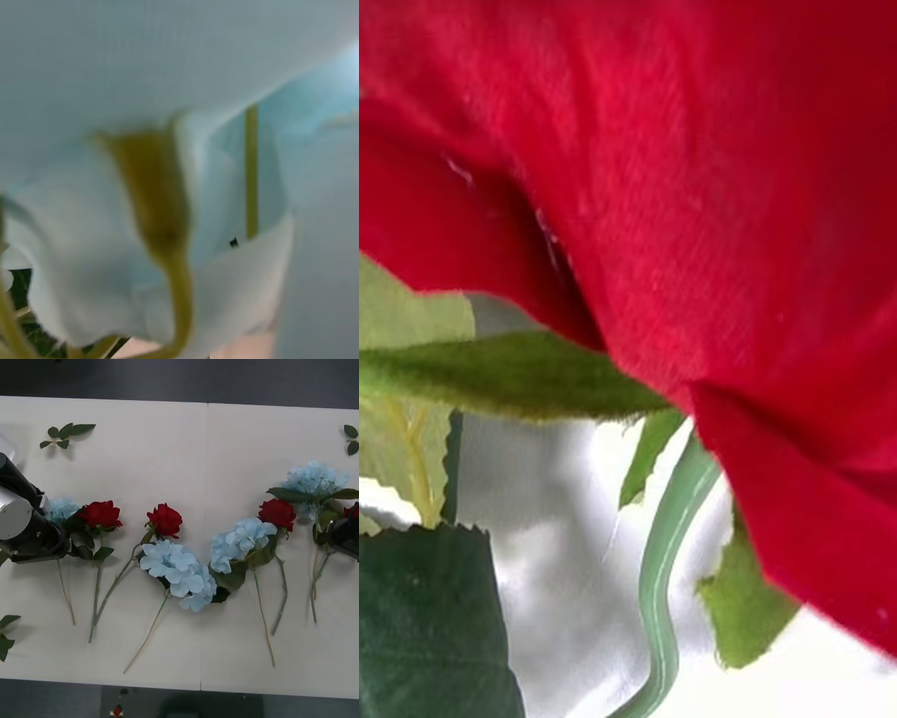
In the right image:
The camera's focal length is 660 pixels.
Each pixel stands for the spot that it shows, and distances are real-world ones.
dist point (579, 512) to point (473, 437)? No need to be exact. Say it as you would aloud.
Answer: two centimetres
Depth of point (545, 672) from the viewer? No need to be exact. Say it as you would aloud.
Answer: twelve centimetres
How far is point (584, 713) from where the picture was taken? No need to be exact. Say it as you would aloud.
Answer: twelve centimetres
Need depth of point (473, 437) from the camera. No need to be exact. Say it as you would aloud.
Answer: ten centimetres
